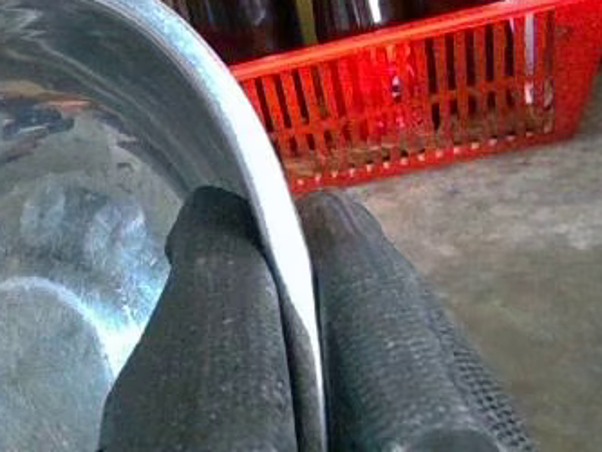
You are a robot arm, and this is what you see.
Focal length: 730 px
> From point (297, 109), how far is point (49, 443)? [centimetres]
around 25.8 centimetres
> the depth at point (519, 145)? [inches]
around 15.5 inches
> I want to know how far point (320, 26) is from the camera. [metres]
around 0.392 metres
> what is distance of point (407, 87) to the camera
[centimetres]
around 37.0 centimetres
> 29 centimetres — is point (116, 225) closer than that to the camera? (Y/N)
Y
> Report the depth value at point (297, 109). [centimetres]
around 37.1 centimetres
